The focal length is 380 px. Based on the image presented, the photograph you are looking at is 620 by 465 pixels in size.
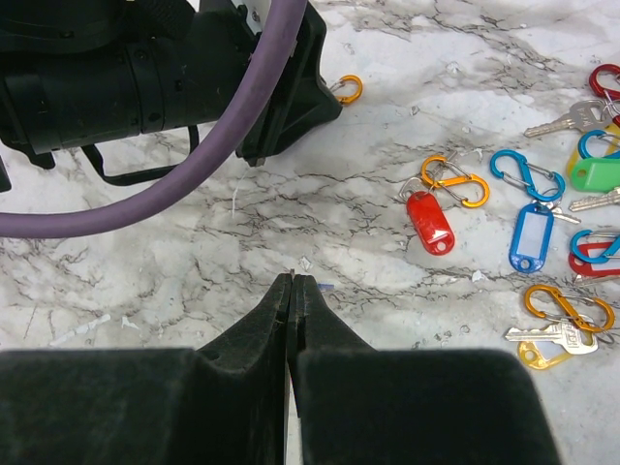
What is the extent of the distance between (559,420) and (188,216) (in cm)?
30.2

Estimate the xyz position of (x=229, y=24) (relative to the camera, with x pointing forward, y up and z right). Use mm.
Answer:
(192, 107, -42)

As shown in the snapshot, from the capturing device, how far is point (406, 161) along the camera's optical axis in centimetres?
28.8

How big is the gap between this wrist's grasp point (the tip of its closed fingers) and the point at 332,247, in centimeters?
14.1

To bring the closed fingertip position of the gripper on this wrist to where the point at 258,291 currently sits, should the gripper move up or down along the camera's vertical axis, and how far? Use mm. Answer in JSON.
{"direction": "down", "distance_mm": 25}

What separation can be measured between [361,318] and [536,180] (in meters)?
0.156

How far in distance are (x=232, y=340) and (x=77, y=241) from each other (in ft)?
1.055

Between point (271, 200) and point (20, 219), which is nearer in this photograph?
point (20, 219)

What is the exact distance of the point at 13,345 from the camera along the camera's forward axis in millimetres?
334

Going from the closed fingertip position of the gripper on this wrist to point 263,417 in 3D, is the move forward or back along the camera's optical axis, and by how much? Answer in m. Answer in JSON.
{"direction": "back", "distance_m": 0.093}

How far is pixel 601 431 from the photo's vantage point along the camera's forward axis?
231mm

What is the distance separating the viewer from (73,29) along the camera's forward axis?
0.136 metres

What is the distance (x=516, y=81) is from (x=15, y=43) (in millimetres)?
300

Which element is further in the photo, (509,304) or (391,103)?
(391,103)

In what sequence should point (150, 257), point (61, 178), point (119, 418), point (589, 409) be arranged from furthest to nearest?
point (61, 178), point (150, 257), point (589, 409), point (119, 418)

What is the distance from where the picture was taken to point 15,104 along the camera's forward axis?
0.151m

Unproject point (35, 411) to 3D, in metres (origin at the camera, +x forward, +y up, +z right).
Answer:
(0.031, -0.014, -0.023)

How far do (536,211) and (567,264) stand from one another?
40mm

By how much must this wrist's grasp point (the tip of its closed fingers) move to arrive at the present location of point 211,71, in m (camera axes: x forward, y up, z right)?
(0.039, 0.099, -0.043)

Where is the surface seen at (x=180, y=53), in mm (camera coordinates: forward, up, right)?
(179, 85, -62)

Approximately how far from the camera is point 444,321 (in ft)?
0.858

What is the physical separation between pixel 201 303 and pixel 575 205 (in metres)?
0.280

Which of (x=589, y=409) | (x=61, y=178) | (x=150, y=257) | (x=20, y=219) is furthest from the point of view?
(x=61, y=178)

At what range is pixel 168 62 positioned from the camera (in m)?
0.176

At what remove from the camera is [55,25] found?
0.133 meters

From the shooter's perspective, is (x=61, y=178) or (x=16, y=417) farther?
(x=61, y=178)

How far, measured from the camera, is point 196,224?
316 mm
